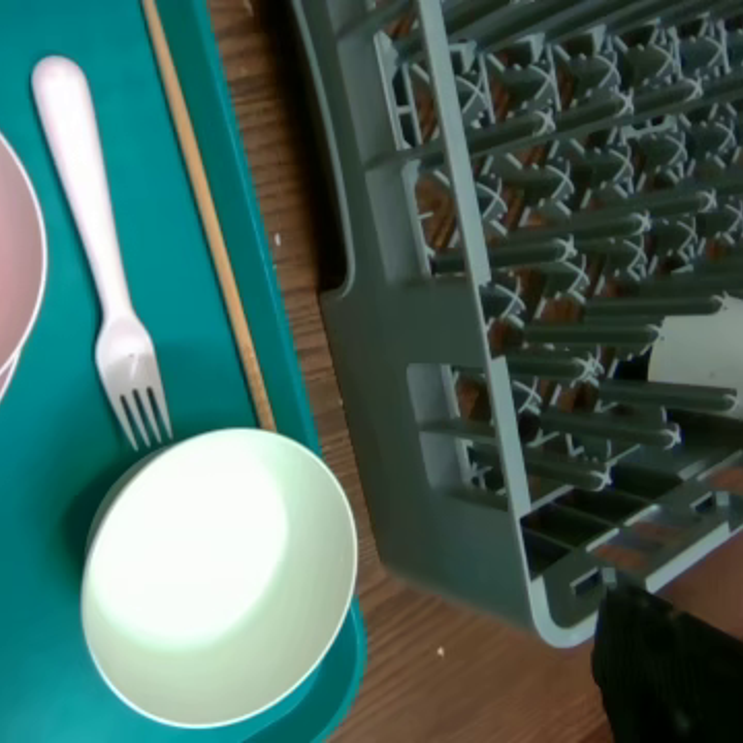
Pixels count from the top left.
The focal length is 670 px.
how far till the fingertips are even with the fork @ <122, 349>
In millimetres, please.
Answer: 185 mm
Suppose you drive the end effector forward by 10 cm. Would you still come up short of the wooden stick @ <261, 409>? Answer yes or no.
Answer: yes
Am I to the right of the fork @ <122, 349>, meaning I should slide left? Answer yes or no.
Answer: yes
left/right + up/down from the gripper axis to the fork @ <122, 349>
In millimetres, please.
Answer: left: 65 mm / down: 42 mm
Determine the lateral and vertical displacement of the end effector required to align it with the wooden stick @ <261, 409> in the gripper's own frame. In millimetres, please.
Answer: left: 8 mm / down: 82 mm
